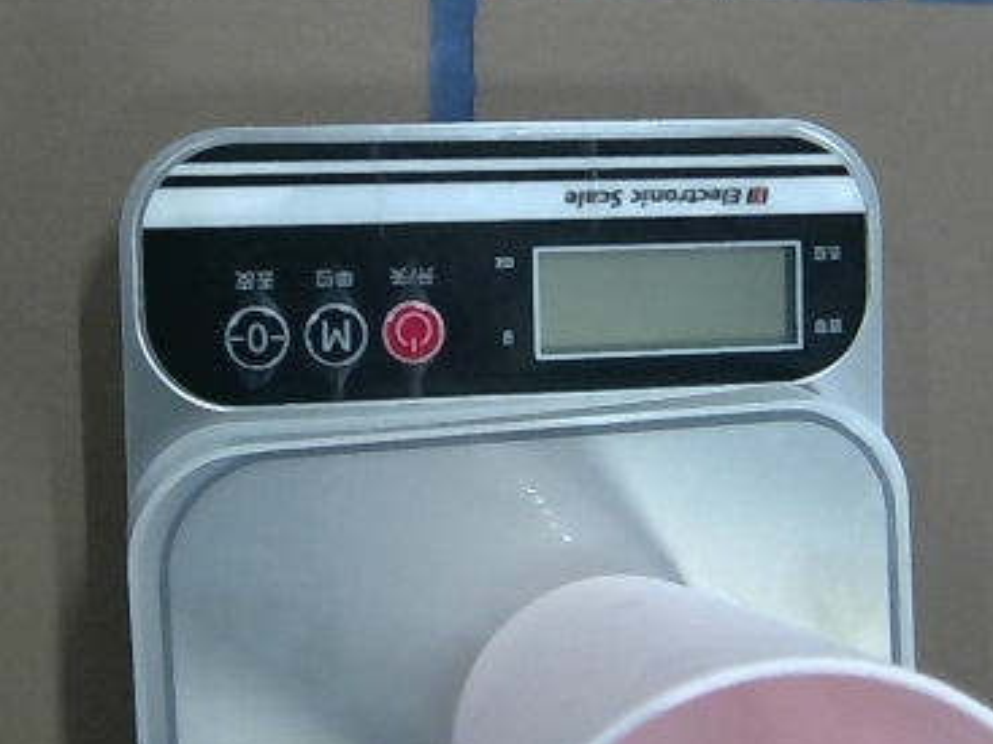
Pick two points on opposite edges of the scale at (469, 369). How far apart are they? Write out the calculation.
Real span ≈ 14.4 cm
Opposite edges: (131, 525), (905, 503)
Apparent span = sqrt((905 - 131)^2 + (525 - 503)^2) = 774 px
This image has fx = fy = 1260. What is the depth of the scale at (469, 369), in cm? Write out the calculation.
Distance from the camera = focal length * real span / apparent span = 1260 * 14.4 / 774 = 23.4 cm
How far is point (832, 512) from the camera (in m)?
0.239
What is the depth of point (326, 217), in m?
0.234
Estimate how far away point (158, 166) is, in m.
0.229
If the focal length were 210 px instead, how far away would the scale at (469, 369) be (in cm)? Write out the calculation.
Distance from the camera = focal length * real span / apparent span = 210 * 14.4 / 774 = 3.9 cm
